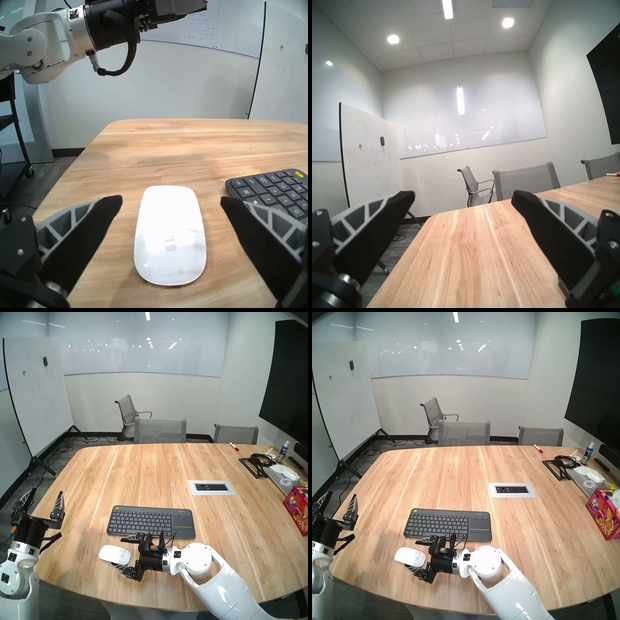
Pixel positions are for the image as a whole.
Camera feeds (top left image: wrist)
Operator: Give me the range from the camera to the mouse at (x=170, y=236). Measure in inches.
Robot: It's 5 in away.
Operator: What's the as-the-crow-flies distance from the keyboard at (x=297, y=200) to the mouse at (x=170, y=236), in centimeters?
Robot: Just about 15 cm.
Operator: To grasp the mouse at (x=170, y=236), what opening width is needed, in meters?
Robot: I'd say 0.06 m.
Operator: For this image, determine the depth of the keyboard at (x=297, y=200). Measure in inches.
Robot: Approximately 6 in.
